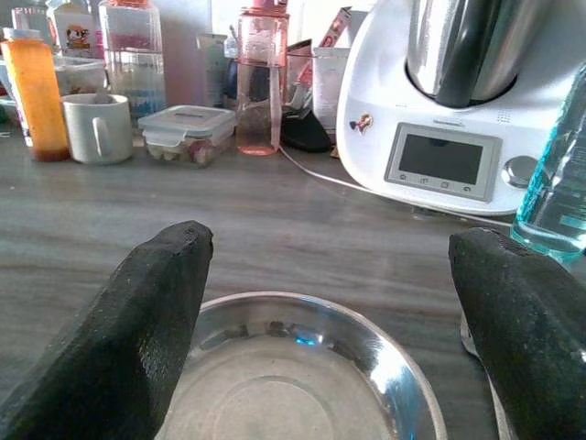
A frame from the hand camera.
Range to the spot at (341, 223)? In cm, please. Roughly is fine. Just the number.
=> 41
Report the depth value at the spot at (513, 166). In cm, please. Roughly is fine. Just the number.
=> 42
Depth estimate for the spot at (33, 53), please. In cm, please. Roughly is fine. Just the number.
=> 45
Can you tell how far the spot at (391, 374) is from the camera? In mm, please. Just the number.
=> 217
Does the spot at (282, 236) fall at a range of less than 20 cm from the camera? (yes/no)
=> no
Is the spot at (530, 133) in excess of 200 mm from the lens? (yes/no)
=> yes
